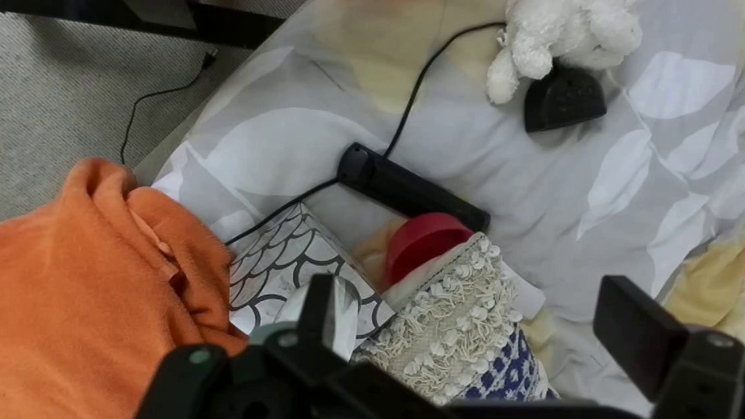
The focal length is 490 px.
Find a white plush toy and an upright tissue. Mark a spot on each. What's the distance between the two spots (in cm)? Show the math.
White plush toy: pixel (562, 32), depth ~ 53.9 cm
Upright tissue: pixel (347, 318), depth ~ 42.1 cm
Gap in the image plane ~ 37.7 cm
Depth gap = 53.9 - 42.1 = 11.8 cm
Total distance = sqrt(gap in the image plane**2 + depth gap**2) = sqrt(37.7**2 + 11.8**2) = 39.5 cm
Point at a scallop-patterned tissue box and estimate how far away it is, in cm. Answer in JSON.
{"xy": [289, 259], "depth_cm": 43.4}
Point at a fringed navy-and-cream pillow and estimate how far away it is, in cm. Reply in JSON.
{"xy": [454, 325], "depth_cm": 50.4}
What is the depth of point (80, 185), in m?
0.55
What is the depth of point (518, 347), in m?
0.56
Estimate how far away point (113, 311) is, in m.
0.47
